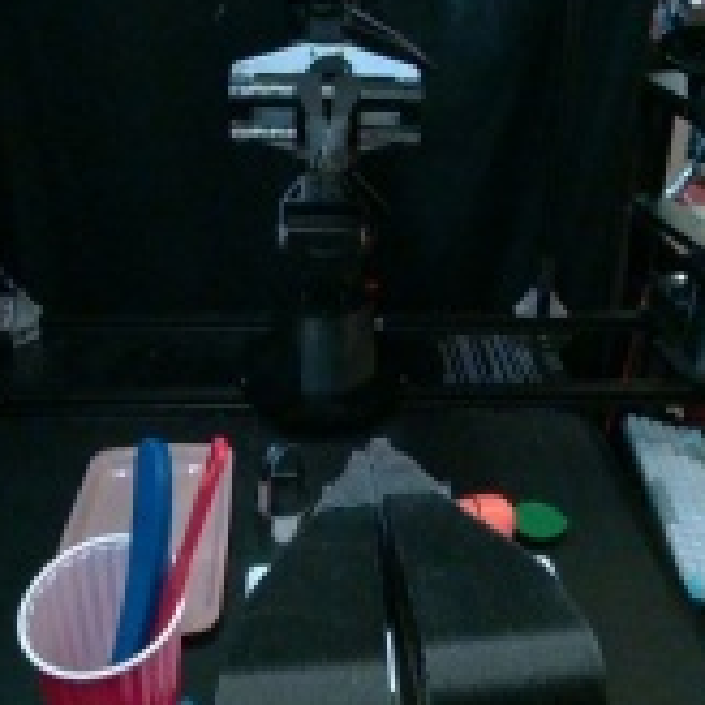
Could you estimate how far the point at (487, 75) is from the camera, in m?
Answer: approx. 0.870 m
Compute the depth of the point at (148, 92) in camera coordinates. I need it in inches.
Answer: approx. 35.6 in
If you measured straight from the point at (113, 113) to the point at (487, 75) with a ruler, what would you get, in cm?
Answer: approx. 50.4 cm
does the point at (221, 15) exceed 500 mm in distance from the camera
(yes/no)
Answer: yes
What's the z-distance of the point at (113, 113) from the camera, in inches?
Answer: approx. 35.9 in
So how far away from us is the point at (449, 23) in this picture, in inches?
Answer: approx. 34.3 in
